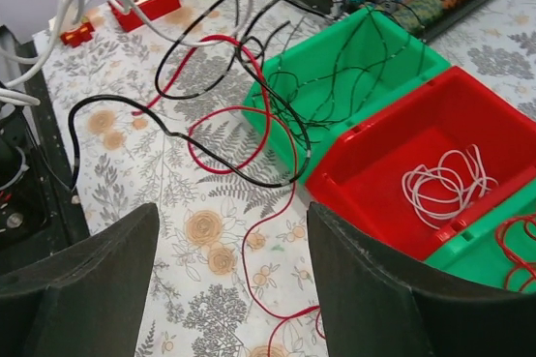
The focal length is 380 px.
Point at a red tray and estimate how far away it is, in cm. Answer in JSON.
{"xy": [453, 113], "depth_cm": 37.9}
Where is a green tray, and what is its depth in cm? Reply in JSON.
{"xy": [309, 62], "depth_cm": 42.1}
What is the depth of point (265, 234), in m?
0.385
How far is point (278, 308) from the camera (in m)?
0.346
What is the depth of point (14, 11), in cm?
63.7
